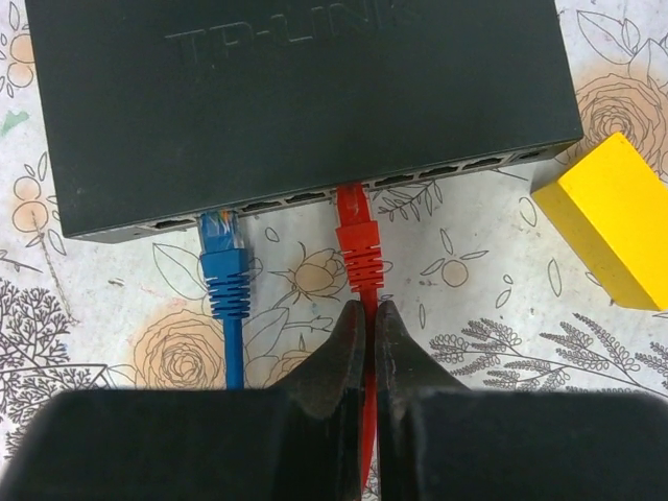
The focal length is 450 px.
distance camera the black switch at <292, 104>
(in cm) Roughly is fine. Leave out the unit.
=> 13
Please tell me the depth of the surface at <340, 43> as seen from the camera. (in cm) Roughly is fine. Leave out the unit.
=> 13
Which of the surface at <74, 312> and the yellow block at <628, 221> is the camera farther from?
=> surface at <74, 312>
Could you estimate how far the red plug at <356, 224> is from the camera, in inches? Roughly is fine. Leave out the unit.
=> 5
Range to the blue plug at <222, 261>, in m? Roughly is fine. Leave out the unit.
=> 0.14
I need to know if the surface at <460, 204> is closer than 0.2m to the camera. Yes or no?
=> yes
